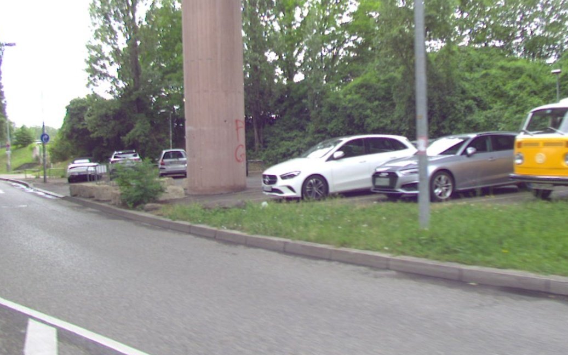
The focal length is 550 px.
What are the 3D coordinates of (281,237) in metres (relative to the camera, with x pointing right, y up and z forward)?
(-0.04, -0.99, 9.35)

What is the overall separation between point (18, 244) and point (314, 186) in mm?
6514

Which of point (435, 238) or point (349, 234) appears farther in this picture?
point (349, 234)

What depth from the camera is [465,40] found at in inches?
1416

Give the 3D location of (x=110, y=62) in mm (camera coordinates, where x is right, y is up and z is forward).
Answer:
(-12856, 8292, 40272)

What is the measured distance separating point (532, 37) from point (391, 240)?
33693 mm

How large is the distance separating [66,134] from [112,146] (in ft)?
13.7

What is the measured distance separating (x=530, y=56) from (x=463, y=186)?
3207 centimetres

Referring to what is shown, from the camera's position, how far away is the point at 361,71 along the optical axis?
1492 inches

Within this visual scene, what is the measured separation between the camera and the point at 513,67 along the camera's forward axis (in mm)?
32468

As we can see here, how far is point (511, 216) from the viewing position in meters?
8.52

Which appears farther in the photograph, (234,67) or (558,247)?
(234,67)

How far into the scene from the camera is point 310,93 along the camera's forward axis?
33.4 m

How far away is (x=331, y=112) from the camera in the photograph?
33130mm

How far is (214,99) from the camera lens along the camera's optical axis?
1739cm

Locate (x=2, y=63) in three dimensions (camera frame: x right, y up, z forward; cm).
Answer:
(-3671, 1451, 7087)

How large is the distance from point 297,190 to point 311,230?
3.61 m

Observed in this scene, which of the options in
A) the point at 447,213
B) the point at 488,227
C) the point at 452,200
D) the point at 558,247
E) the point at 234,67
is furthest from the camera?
the point at 234,67

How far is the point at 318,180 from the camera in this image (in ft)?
44.4

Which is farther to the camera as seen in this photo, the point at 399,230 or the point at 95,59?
the point at 95,59

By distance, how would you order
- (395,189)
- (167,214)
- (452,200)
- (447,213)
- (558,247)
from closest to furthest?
(558,247) < (447,213) < (452,200) < (395,189) < (167,214)

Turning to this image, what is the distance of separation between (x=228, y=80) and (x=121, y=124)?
93.4 ft

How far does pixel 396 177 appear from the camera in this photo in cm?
1172
